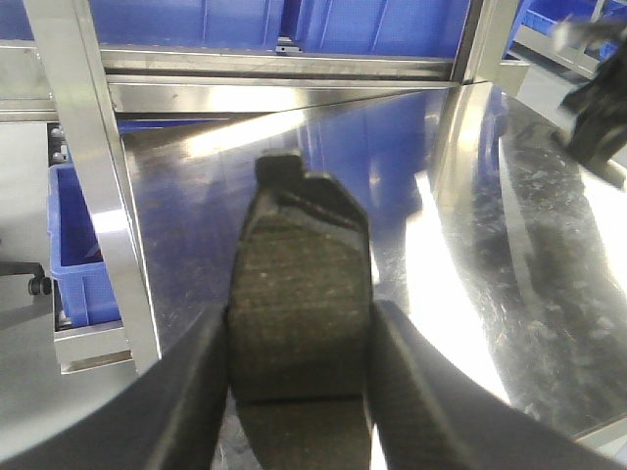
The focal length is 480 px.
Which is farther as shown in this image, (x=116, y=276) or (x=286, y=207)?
(x=116, y=276)

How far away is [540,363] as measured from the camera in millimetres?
391

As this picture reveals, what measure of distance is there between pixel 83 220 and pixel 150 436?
1.081 metres

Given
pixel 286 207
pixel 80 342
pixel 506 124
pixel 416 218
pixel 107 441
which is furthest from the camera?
pixel 80 342

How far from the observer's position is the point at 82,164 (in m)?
0.637

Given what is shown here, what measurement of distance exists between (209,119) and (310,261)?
612mm

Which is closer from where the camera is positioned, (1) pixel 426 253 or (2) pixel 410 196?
(1) pixel 426 253

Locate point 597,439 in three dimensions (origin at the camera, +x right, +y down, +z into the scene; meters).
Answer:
(0.211, 0.161, 0.347)

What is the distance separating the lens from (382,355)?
9.9 centimetres

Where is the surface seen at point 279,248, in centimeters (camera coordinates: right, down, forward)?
(-0.5, 0.7, 10.3)

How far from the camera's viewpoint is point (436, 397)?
0.245ft

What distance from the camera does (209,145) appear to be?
2.053ft

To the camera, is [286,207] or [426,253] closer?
[286,207]

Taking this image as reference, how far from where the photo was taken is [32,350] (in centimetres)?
113.8

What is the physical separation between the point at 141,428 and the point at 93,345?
88.8 cm

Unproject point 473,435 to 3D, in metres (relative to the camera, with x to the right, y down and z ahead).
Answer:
(0.022, 0.029, 0.064)

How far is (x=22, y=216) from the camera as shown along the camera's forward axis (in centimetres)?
148.8

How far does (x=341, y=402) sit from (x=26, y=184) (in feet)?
5.784

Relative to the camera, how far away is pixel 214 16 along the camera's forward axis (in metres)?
0.730

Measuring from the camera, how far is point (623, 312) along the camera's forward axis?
43.9 cm

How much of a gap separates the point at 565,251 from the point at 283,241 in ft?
1.603

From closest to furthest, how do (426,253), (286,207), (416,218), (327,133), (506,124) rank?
1. (286,207)
2. (426,253)
3. (416,218)
4. (327,133)
5. (506,124)

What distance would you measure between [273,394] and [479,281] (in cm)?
39.0
